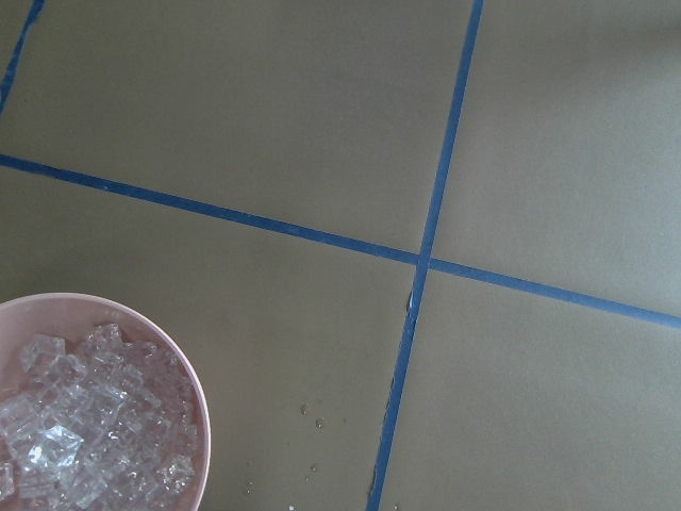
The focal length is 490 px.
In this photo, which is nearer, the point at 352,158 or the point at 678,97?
the point at 352,158

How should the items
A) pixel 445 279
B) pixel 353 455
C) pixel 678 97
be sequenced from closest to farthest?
pixel 353 455
pixel 445 279
pixel 678 97

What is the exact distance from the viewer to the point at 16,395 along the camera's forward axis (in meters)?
0.371

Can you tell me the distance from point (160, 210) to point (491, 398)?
1.109ft

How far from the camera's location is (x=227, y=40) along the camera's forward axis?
465 mm

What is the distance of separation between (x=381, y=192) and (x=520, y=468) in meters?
0.275

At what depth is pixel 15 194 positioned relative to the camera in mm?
427

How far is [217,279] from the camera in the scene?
0.431m

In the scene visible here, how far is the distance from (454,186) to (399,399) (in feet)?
0.661

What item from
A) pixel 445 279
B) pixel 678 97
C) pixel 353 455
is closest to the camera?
pixel 353 455

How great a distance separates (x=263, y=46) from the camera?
468 mm

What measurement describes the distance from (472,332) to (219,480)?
252 mm

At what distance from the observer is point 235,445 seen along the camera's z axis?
41.2cm

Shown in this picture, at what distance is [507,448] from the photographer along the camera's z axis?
0.430 m

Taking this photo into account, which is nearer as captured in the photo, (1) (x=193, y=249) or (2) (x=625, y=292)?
(1) (x=193, y=249)

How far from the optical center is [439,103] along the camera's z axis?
0.474 metres

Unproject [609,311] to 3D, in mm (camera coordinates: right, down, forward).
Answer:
(250, 54, 457)

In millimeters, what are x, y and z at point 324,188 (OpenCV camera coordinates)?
(-15, -60, 452)

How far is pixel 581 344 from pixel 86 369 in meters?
0.422

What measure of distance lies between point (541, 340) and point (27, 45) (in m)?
0.543

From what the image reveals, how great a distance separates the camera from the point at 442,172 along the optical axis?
1.522ft

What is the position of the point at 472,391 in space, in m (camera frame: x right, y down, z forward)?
(0.117, 0.122, 0.436)
